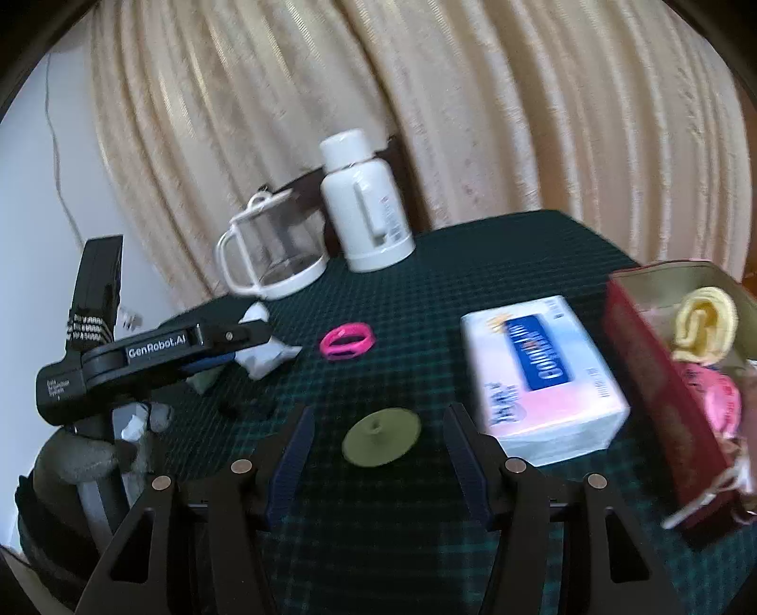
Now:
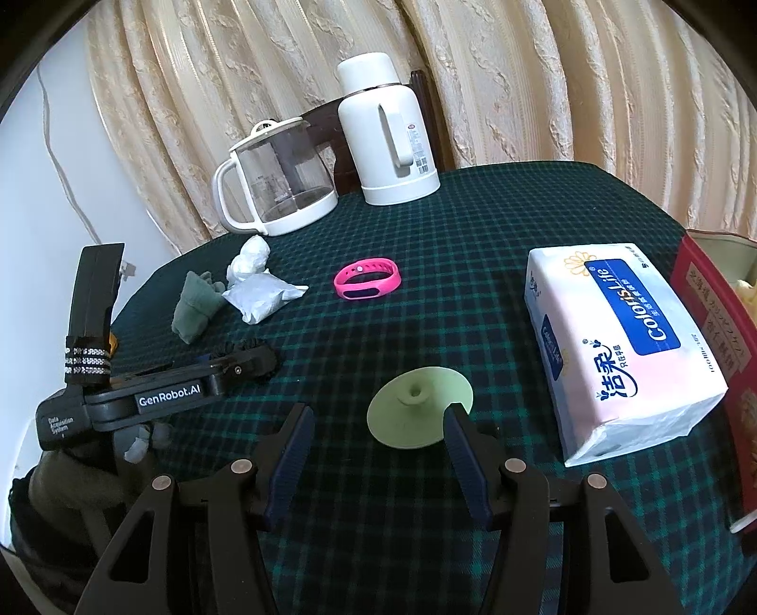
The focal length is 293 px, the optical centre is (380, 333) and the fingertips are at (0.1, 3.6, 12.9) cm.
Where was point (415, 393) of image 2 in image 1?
[376, 426]
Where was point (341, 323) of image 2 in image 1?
[326, 378]
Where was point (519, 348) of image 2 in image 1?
[458, 391]
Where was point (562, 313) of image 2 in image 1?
[476, 365]
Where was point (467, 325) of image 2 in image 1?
[421, 375]
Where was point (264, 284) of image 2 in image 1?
[265, 345]
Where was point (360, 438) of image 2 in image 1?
[338, 461]
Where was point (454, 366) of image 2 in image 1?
[410, 407]
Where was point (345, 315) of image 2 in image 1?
[329, 372]
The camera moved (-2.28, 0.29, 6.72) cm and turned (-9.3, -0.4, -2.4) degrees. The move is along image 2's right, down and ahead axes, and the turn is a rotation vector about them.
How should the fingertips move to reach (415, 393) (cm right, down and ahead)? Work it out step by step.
Match in image 1: (376, 426)
Lens distortion: small
With the camera's turn undone = (376, 426) rotated by (9.3, 0.4, 2.4) degrees = (375, 376)
Disparity in x = 375 - 415 = -40 px
Pixels from centre = 375 - 380 = -5 px
Depth = (focal length * move right - pixels from centre * move ahead) / disparity = (293 * (-2.28) - (-5) * 6.72) / (-40) = (-668.04 - (-33.6)) / (-40) = -634.44 / (-40) = 15.9 cm
Right of the camera = (x - centre x) * depth / focal length = (415 - 380) * 15.9 / 293 = 1.9 cm
Down from the camera = (y - centre y) * depth / focal length = (393 - 333) * 15.9 / 293 = 3.3 cm
From the fingertips = (right, down, depth) - fingertips = (1.9, 3.3, 15.9) - (0.1, 3.6, 12.9) = (1.8, -0.3, 3.0) cm
Between the fingers? no
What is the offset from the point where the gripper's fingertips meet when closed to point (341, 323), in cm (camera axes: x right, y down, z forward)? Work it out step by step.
Match in image 1: (326, 378)
Lens distortion: too large to triangulate
Depth: about 24.0 cm
Right of the camera = (x - centre x) * depth / focal length = (341 - 380) * 24.0 / 293 = -3.2 cm
Down from the camera = (y - centre y) * depth / focal length = (323 - 333) * 24.0 / 293 = -0.8 cm
From the fingertips = (right, down, depth) - fingertips = (-3.2, -0.8, 24.0) - (0.1, 3.6, 12.9) = (-3.3, -4.4, 11.1) cm
Between the fingers? no
